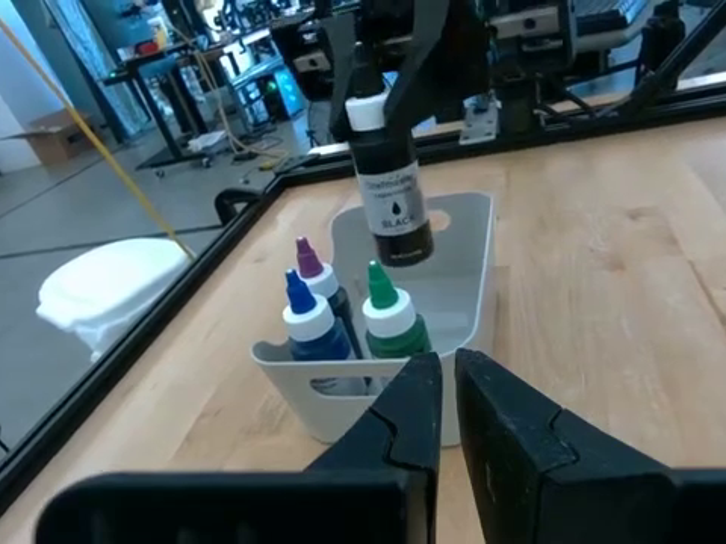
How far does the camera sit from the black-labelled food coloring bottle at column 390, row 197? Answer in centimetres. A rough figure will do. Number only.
26
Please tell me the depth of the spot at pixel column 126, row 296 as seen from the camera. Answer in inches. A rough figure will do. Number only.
49
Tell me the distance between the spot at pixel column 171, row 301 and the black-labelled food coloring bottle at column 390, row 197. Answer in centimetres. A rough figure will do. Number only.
38
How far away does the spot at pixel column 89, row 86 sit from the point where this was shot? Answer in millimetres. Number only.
4424
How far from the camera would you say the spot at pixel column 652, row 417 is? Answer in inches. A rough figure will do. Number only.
11
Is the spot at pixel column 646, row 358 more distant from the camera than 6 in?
yes
